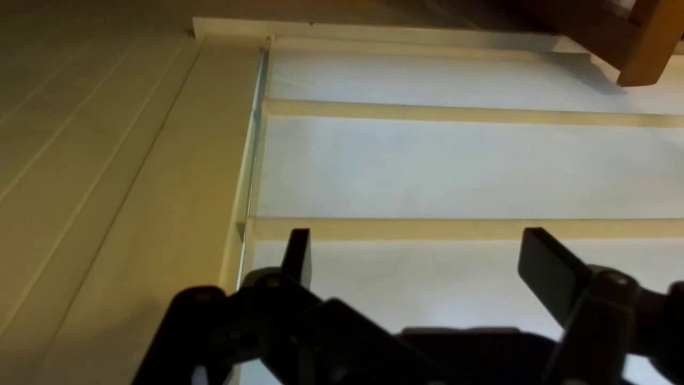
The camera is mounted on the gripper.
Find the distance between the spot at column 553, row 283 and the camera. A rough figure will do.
0.14 meters.
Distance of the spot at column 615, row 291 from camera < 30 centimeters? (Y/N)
Y.
